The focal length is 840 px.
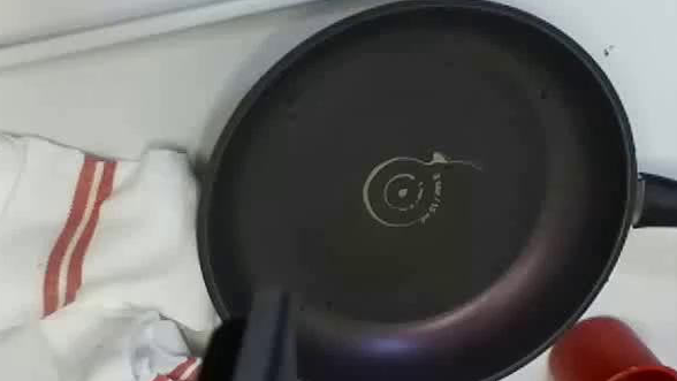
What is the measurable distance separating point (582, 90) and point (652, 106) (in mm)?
87

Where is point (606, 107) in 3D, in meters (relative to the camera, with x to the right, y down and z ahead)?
(0.173, -0.053, 0.546)

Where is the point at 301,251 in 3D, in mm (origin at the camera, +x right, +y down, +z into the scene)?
(-28, 46, 631)

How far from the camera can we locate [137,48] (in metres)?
0.558

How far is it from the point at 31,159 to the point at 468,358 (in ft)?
1.113

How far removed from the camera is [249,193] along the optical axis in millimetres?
586

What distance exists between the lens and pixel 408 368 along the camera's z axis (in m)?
0.640

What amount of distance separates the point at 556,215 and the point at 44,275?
0.372m

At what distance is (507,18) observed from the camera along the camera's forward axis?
20.58 inches

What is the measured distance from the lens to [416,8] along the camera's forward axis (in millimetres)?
514

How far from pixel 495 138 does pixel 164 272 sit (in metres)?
0.260

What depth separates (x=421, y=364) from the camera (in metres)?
0.638

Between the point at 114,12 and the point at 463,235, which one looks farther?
the point at 463,235

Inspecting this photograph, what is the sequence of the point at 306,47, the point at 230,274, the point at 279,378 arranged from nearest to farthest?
the point at 279,378, the point at 306,47, the point at 230,274

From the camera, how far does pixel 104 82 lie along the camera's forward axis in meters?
0.564

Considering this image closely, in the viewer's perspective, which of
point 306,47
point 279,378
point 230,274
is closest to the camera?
point 279,378

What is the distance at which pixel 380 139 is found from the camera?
0.593 m

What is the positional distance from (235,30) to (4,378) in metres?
0.321

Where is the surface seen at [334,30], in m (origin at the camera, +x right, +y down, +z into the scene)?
(-0.002, -0.095, 0.510)

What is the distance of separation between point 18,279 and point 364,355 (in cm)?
26.1

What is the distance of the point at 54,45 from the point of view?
20.97 inches

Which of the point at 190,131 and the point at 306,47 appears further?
the point at 190,131

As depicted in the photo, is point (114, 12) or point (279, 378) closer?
point (279, 378)
